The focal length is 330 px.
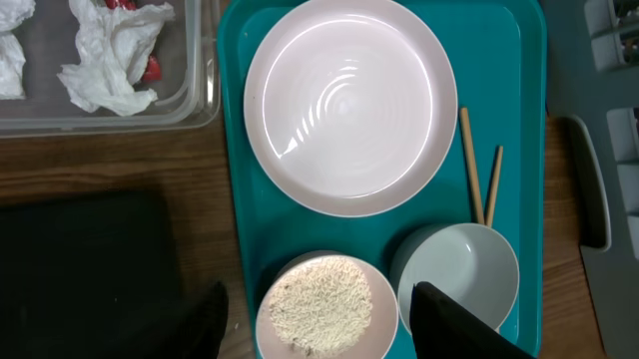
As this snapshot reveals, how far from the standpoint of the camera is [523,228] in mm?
345

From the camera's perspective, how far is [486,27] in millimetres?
310

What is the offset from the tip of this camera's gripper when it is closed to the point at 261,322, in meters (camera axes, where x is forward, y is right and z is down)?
(0.175, -0.049, 0.085)

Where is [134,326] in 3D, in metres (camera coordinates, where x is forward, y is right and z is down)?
(0.279, -0.162, 0.127)

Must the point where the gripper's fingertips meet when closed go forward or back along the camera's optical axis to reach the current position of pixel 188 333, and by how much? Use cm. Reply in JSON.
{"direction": "back", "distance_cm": 2.7}

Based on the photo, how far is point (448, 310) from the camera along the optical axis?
73 mm

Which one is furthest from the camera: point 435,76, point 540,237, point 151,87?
point 540,237

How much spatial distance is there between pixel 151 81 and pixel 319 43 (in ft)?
0.46

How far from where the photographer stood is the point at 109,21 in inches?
7.93

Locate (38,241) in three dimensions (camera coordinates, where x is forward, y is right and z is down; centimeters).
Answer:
(25.5, -22.5, 4.9)

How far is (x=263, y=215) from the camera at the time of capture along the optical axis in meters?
0.29

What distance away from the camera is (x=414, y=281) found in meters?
0.32

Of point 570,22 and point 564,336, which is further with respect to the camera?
point 564,336

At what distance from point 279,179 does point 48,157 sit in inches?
7.19

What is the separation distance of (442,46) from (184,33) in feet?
0.70

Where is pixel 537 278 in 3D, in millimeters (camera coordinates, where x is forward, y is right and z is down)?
(343, 231, 105)

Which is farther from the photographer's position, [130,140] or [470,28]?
[470,28]

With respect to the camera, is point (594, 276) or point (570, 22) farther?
point (594, 276)

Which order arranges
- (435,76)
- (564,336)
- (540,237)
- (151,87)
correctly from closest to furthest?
(151,87) < (435,76) < (540,237) < (564,336)

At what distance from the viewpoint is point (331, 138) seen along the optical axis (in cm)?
28.9

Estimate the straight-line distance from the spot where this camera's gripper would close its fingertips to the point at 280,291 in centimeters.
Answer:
20.8

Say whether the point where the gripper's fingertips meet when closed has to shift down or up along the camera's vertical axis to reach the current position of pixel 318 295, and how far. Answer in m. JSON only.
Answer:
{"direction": "down", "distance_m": 0.070}

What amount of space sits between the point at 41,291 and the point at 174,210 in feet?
0.40

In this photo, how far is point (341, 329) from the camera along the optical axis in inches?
11.65

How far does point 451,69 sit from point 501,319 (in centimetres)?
23.4

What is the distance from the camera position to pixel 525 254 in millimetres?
347

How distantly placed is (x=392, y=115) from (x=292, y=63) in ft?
0.33
